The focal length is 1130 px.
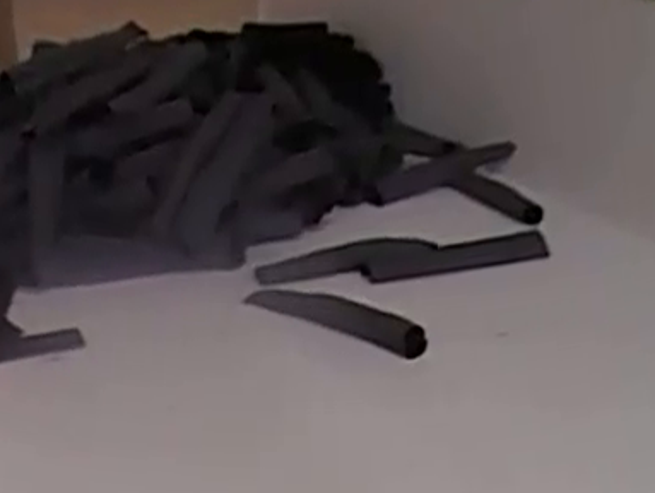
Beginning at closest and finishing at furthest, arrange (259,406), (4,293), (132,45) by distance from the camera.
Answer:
(259,406), (4,293), (132,45)

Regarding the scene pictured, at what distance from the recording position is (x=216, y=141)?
47.29 inches

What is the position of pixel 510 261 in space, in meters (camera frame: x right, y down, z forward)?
(0.187, 0.015, 1.185)

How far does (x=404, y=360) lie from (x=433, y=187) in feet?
1.410

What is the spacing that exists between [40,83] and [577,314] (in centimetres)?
59.2

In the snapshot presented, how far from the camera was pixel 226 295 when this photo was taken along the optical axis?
42.72 inches

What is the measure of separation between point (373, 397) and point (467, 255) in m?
0.243

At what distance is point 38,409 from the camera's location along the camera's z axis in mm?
964

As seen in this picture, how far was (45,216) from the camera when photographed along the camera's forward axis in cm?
114.6

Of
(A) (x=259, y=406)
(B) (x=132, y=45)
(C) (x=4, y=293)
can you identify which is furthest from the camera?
(B) (x=132, y=45)

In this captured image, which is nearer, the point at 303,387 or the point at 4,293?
the point at 303,387

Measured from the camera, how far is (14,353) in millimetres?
1032

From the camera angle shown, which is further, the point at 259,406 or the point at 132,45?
the point at 132,45

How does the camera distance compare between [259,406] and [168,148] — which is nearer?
[259,406]

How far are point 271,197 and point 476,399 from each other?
1.287 ft

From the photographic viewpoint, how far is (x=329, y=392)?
39.42 inches

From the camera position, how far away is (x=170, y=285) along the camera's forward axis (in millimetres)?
1088

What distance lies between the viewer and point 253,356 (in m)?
1.018

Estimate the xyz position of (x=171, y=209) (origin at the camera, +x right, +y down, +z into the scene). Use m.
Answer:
(-0.170, -0.040, 1.233)

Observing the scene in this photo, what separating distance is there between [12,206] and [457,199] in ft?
1.723

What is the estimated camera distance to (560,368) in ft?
3.678

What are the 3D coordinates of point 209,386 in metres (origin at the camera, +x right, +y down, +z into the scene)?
(-0.105, 0.123, 1.006)

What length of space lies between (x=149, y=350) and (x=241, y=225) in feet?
0.963
